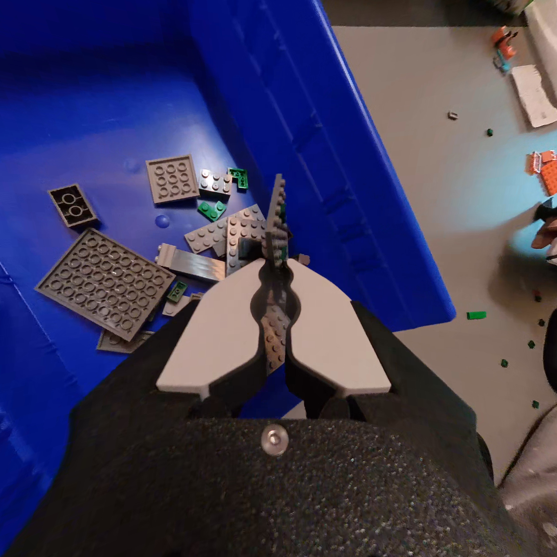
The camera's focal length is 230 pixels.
Measured in 3D, the distance from point (16, 262) to point (424, 319) is 25 centimeters.
Between point (512, 124) and point (424, 319), the lens is nearest to point (424, 319).
Point (430, 215) and point (136, 119) are 31 centimeters apart.
The distance from the camera to point (16, 262) is 14 centimeters.
